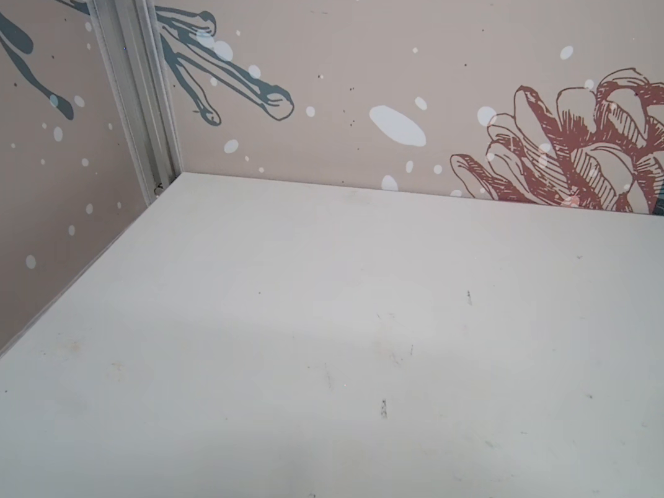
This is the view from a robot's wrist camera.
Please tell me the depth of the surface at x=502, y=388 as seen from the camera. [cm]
24.3
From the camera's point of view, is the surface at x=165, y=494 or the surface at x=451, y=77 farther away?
surface at x=451, y=77
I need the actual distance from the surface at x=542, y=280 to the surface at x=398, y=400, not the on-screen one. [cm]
16.7
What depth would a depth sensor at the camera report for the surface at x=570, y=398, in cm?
23.7
